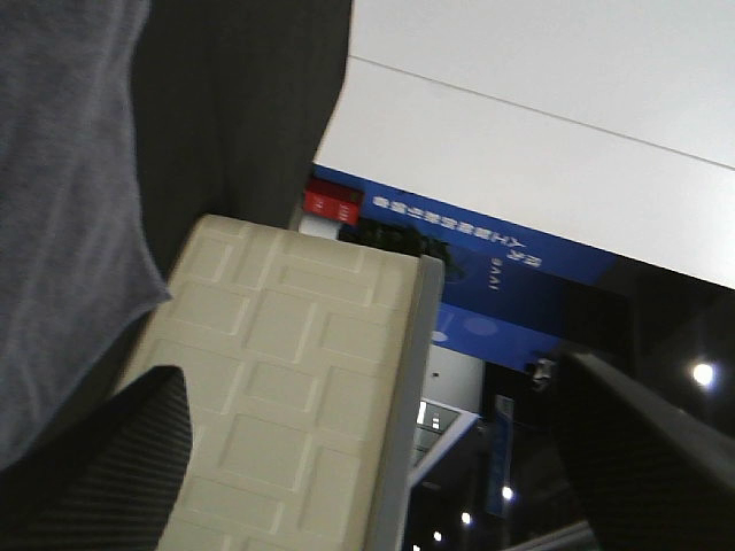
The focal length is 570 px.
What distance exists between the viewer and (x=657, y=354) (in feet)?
15.327

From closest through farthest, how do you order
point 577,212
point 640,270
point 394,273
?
point 394,273 → point 577,212 → point 640,270

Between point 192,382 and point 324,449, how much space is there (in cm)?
10.5

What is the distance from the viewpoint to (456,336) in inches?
256.31

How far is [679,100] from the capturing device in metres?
1.049

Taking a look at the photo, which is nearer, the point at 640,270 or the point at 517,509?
the point at 640,270

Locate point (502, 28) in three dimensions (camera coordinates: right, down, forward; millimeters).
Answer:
(242, -393, 1007)

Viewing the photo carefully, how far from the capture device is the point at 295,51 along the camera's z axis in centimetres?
66.4

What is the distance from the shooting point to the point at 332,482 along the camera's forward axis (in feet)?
1.217

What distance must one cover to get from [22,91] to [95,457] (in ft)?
0.608

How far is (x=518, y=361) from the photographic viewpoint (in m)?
6.425

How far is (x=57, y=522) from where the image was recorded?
0.236 ft

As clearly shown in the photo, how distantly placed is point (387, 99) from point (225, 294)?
0.848 meters

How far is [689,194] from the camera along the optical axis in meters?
1.233

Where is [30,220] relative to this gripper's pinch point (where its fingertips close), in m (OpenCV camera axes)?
(-0.142, -0.044, 0.122)

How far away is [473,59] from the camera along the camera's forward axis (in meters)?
1.071

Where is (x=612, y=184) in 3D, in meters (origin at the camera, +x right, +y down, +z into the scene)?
(0.546, -0.146, 1.259)

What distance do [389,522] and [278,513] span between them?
0.070 metres

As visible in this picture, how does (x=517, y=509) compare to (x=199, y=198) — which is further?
(x=517, y=509)

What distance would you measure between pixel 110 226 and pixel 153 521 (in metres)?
0.260

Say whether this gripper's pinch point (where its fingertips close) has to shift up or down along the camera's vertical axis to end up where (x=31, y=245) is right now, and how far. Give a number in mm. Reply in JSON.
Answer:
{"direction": "up", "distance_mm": 34}

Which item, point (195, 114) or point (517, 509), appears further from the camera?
point (517, 509)

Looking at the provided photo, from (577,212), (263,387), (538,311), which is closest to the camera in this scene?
(263,387)

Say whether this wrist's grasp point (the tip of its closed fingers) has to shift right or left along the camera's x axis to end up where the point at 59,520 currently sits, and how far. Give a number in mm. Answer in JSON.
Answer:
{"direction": "left", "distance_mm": 39}

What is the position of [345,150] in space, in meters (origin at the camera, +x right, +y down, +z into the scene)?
(-0.048, -0.239, 1.358)

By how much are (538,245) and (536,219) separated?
12.290ft

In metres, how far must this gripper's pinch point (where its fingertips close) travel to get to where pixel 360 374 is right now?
0.296
